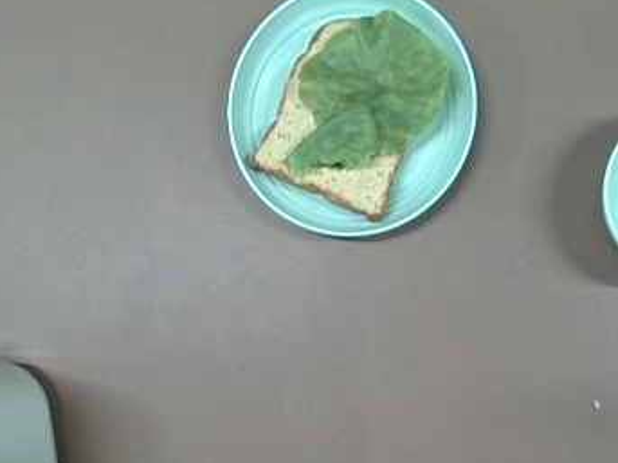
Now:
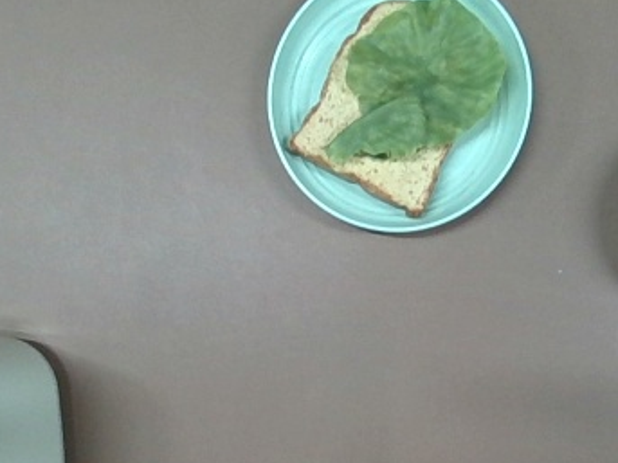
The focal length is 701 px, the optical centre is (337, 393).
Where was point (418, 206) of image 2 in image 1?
[377, 210]
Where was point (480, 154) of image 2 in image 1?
[433, 156]
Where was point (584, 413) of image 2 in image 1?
[553, 398]
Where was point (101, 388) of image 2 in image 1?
[90, 404]
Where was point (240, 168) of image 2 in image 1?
[208, 187]
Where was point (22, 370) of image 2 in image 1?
[13, 390]
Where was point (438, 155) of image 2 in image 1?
[393, 161]
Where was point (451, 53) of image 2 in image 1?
[397, 64]
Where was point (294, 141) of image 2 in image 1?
[255, 157]
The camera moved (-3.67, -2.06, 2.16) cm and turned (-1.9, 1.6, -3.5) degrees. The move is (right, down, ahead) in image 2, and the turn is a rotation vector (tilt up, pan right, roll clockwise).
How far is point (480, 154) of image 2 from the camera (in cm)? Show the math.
Match in image 1: (433, 156)
Lens distortion: small
With the camera's turn undone = (433, 156) rotated by (1.9, -1.6, 3.5) degrees = (429, 137)
Parallax in x = 429 - 480 = -51 px
Pixels from centre = 429 - 337 = 92 px
Depth = (focal length × move right - pixels from centre × move ahead) / parallax = (701 × (-3.67) - 92 × 2.16) / (-51) = (-2572.67 - 198.72) / (-51) = -2771.39 / (-51) = 54.3 cm
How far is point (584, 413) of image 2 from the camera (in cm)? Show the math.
Match in image 1: (553, 398)
Lens distortion: small
With the camera's turn undone = (553, 398) rotated by (1.9, -1.6, 3.5) degrees = (532, 387)
Parallax in x = 532 - 584 = -52 px
Pixels from centre = 532 - 337 = 195 px
Depth = (focal length × move right - pixels from centre × move ahead) / parallax = (701 × (-3.67) - 195 × 2.16) / (-52) = (-2572.67 - 421.2) / (-52) = -2993.87 / (-52) = 57.6 cm
